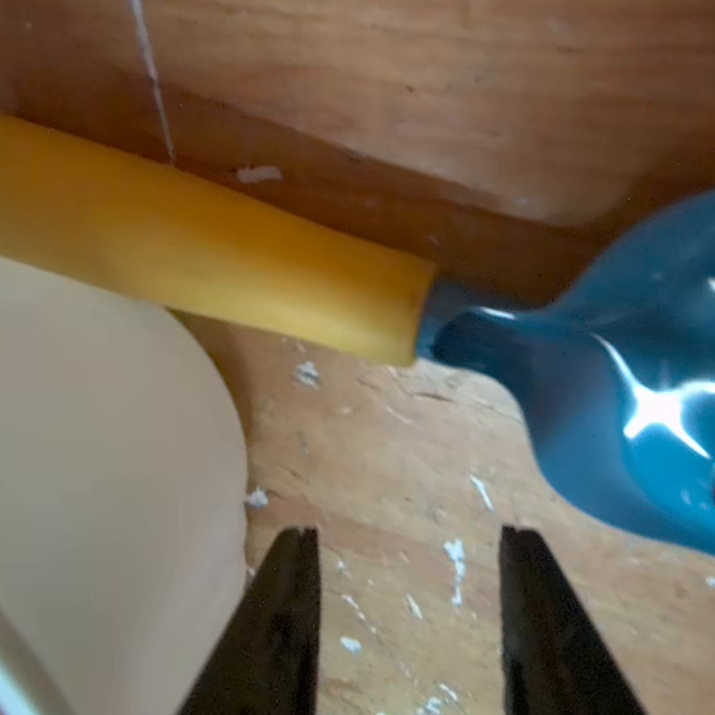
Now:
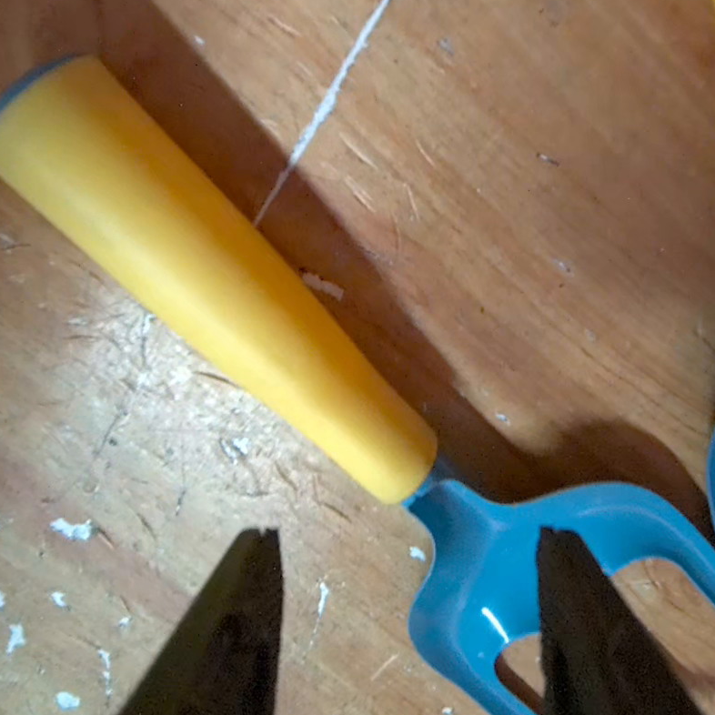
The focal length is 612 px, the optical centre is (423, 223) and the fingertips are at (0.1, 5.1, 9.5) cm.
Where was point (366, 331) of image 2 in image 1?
[323, 194]
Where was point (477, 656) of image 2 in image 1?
[684, 497]
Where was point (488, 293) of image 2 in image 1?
[402, 64]
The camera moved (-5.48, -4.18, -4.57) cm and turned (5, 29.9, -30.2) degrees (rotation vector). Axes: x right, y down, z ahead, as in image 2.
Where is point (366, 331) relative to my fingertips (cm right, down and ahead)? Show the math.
Same point in image 1: (323, 194)
Lens distortion: small
Without the rotation = (323, 194) rotated by (-5, -29.9, 30.2) degrees = (-31, 90)
Disparity in x = -31 - 366 = -397 px
Pixels from centre = -31 - 423 = -454 px
Depth = (focal length * move right - pixels from centre * move ahead) / disparity = (612 * (-5.48) - (-454) * (-4.57)) / (-397) = (-3353.76 - 2074.78) / (-397) = -5428.54 / (-397) = 13.7 cm
Right of the camera = (x - centre x) * depth / focal length = (366 - 423) * 13.7 / 612 = -1.3 cm
Down from the camera = (y - centre y) * depth / focal length = (331 - 223) * 13.7 / 612 = 2.4 cm
Offset = (right, down, depth) - fingertips = (-1.3, 2.4, 13.7) - (0.1, 5.1, 9.5) = (-1.4, -2.7, 4.2) cm
Between the fingers? no
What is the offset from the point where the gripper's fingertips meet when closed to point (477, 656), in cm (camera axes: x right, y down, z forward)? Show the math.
Same point in image 1: (684, 497)
Lens distortion: small
Without the rotation = (684, 497) rotated by (-5, -29.9, 30.2) degrees = (178, 571)
Disparity in x = 178 - 477 = -299 px
Pixels from centre = 178 - 423 = -245 px
Depth = (focal length * move right - pixels from centre * move ahead) / disparity = (612 * (-5.48) - (-245) * (-4.57)) / (-299) = (-3353.76 - 1119.65) / (-299) = -4473.41 / (-299) = 15.0 cm
Right of the camera ~ 1.3 cm
Down from the camera ~ 9.9 cm
Offset = (right, down, depth) - fingertips = (1.3, 9.9, 15.0) - (0.1, 5.1, 9.5) = (1.2, 4.8, 5.5) cm
Between the fingers? no
